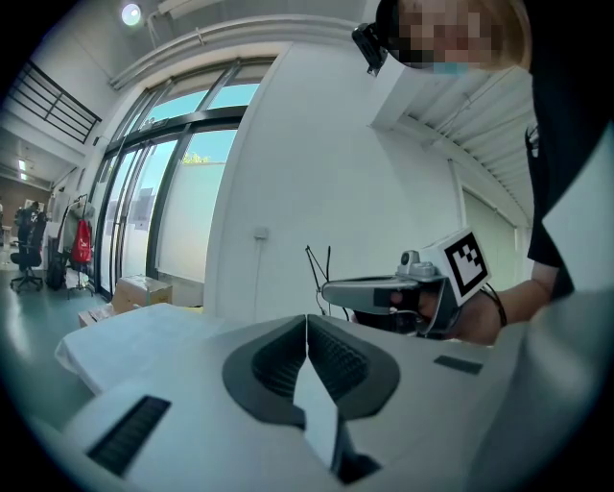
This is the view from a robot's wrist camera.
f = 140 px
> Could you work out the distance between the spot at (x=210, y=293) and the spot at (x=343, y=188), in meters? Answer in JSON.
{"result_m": 1.224}
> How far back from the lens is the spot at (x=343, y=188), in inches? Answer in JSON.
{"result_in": 40.0}
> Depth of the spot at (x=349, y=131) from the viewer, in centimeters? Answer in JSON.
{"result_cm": 106.3}
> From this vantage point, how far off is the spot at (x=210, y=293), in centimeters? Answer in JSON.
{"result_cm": 88.3}
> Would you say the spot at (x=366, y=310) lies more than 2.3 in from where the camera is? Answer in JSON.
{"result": true}
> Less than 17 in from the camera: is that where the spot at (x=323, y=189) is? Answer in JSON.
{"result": false}
